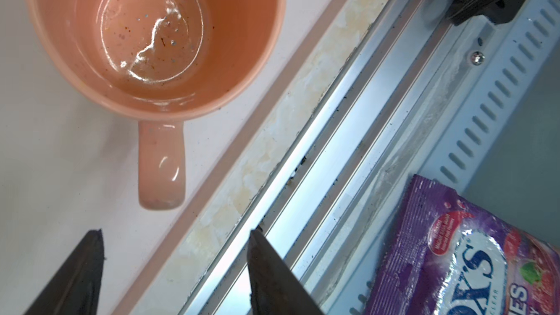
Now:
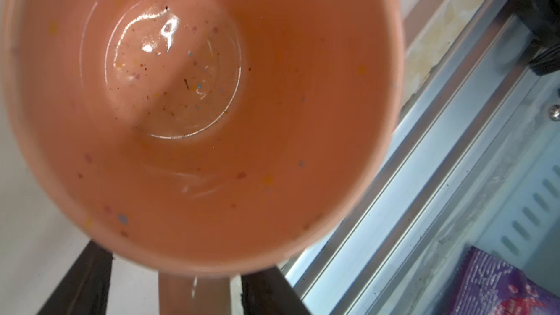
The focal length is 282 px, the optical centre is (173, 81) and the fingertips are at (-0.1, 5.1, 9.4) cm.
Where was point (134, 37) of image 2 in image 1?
[119, 6]
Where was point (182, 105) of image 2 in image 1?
[160, 59]
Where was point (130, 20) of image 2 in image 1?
out of view
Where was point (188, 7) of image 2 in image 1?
out of view
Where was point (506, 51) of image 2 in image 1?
[432, 9]
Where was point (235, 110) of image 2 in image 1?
[203, 61]
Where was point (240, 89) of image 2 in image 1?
[206, 43]
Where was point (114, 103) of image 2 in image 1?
[106, 58]
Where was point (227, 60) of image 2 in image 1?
[195, 21]
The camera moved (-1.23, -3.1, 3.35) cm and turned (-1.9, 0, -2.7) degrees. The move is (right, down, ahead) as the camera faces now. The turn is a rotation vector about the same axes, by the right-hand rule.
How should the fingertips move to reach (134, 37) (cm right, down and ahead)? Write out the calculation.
In image 1: (119, 6)
Lens distortion: small
Without the rotation = (119, 6) rotated by (1.9, 0, 2.7) degrees = (122, -7)
Parallax in y = -7 - 37 = -44 px
Pixels from centre = -7 - 81 = -88 px
Depth = (focal length · move down - pixels from centre · move ahead) / parallax = (282 · (-3.1) - (-88) · 3.35) / (-44) = (-874.2 - (-294.8)) / (-44) = -579.4 / (-44) = 13.2 cm
Right of the camera ≈ -1.9 cm
Down from the camera ≈ -1.9 cm
From the fingertips = (right, down, depth) - fingertips = (-1.9, -1.9, 13.2) - (-0.1, 5.1, 9.4) = (-1.8, -7.0, 3.8) cm
Between the fingers? no
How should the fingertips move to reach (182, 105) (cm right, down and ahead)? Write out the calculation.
In image 1: (160, 59)
Lens distortion: small
Without the rotation = (160, 59) rotated by (1.9, 0, 2.7) degrees = (161, 49)
Parallax in y = 49 - 105 = -56 px
Pixels from centre = 49 - 81 = -32 px
Depth = (focal length · move down - pixels from centre · move ahead) / parallax = (282 · (-3.1) - (-32) · 3.35) / (-56) = (-874.2 - (-107.2)) / (-56) = -767 / (-56) = 13.7 cm
Right of the camera = (x - centre x) · depth / focal length = (182 - 173) · 13.7 / 282 = 0.4 cm
Down from the camera = (y - centre y) · depth / focal length = (105 - 81) · 13.7 / 282 = 1.2 cm
From the fingertips = (right, down, depth) - fingertips = (0.4, 1.2, 13.7) - (-0.1, 5.1, 9.4) = (0.5, -3.9, 4.3) cm
Between the fingers? no
